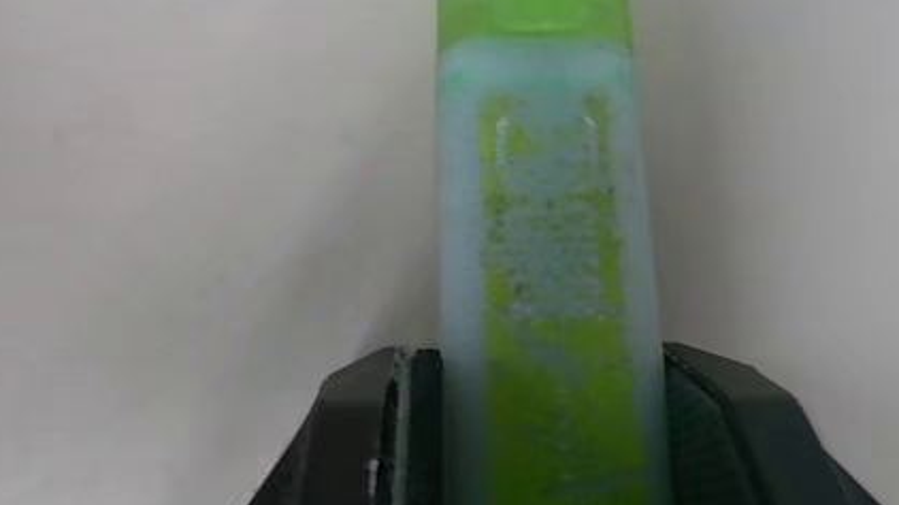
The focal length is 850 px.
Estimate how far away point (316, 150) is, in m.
0.11
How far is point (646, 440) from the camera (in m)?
0.08
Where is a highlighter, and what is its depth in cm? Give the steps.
Pixel: (542, 288)
Endpoints: (442, 287), (655, 281)
Size in pixels = sqrt((655 - 442)**2 + (287 - 281)**2) = 213 px
True size ~ 2.2 cm
Distance = focal length * true size / size in pixels = 850 * 2.2 / 213 = 8.8 cm
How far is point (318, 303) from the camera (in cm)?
10.8
